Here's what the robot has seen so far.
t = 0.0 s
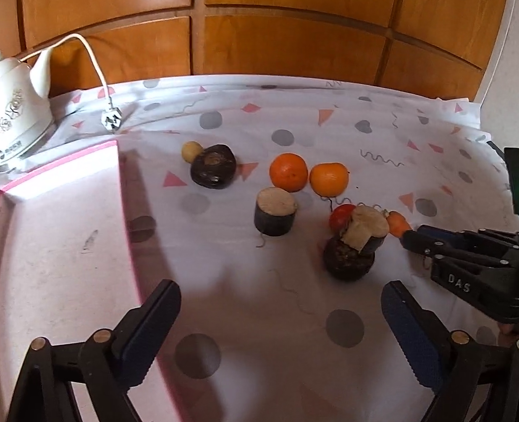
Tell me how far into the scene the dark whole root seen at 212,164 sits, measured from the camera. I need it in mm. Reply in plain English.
Measured from the camera, the dark whole root seen at 212,164 is 251 mm away.
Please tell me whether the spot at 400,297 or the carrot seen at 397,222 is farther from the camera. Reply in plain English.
Of the spot at 400,297 and the carrot seen at 397,222, the camera is farther from the carrot seen at 397,222.
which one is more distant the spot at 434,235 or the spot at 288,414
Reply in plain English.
Depth comparison of the spot at 434,235 and the spot at 288,414: the farther is the spot at 434,235.
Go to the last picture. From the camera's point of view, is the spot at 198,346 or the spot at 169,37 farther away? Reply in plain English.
As for the spot at 169,37 and the spot at 198,346, the farther away is the spot at 169,37.
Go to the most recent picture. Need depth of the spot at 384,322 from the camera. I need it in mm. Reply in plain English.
Measured from the camera, the spot at 384,322 is 168 mm away.
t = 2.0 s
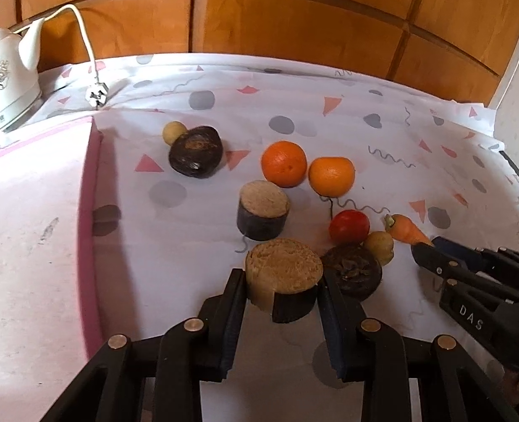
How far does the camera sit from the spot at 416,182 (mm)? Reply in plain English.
The camera sees the spot at 416,182 at a depth of 260 mm.
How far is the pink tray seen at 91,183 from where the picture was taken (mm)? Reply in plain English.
From where the picture was taken, the pink tray seen at 91,183 is about 178 mm away.
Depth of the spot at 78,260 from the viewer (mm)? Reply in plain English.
Seen from the camera, the spot at 78,260 lies at a depth of 115 mm.
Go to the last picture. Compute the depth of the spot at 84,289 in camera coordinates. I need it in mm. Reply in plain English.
The depth of the spot at 84,289 is 111 mm.
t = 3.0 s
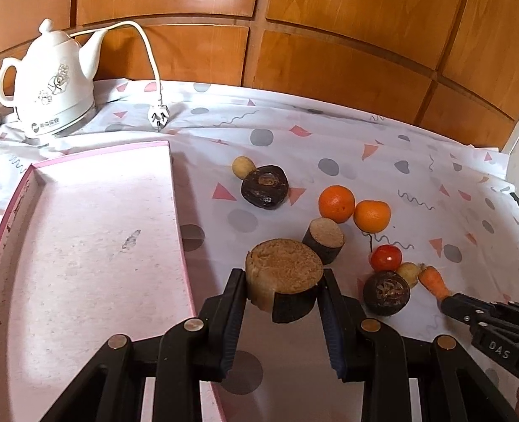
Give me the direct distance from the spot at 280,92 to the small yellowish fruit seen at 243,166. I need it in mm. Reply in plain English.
The segment joining the spot at 280,92 and the small yellowish fruit seen at 243,166 has a length of 258 mm.
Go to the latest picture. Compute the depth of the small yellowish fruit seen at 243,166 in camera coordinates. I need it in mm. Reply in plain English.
The range from the camera to the small yellowish fruit seen at 243,166 is 282 mm.
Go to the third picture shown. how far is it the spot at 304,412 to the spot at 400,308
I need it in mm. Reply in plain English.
The distance of the spot at 304,412 from the spot at 400,308 is about 117 mm.
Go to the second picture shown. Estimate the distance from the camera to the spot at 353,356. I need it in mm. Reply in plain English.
Looking through the camera, the spot at 353,356 is about 66 mm away.
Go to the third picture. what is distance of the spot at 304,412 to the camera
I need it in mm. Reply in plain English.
The distance between the camera and the spot at 304,412 comes out to 129 mm.
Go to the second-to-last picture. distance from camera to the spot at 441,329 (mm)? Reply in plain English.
The distance from the camera to the spot at 441,329 is 142 mm.
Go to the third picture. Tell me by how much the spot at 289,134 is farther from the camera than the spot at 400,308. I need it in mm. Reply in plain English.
The distance from the camera to the spot at 289,134 exceeds that to the spot at 400,308 by 160 mm.
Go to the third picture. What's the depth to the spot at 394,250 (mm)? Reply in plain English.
The camera is separated from the spot at 394,250 by 218 mm.
